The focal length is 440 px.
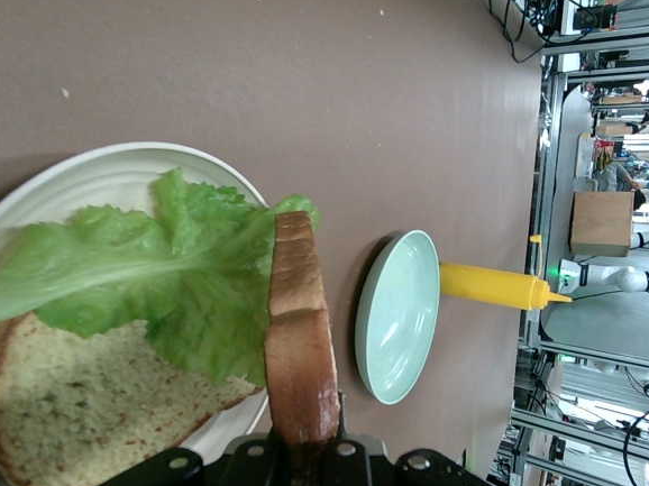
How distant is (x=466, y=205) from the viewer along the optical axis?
0.761 meters

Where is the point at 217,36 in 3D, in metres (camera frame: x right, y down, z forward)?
(-0.065, -0.126, 0.270)

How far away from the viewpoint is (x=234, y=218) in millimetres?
233

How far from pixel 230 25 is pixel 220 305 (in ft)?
0.592

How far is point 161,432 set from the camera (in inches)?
9.68

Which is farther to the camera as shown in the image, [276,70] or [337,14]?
[337,14]

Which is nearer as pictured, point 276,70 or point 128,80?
point 128,80

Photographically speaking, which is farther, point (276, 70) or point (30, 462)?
point (276, 70)

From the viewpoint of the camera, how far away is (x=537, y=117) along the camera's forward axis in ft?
4.316

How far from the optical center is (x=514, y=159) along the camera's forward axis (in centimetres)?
108.4

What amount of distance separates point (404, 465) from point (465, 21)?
70.1 cm

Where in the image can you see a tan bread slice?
(78, 405)

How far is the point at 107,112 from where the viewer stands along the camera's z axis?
21.9 centimetres

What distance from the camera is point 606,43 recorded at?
3.839 feet

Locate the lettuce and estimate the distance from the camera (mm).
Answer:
[144,269], 211 mm

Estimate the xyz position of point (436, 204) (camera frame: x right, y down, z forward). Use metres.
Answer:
(0.163, -0.055, 0.631)

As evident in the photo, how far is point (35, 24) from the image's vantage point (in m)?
0.190

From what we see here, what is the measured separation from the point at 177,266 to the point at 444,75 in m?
0.514

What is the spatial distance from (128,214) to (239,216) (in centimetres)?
5.4
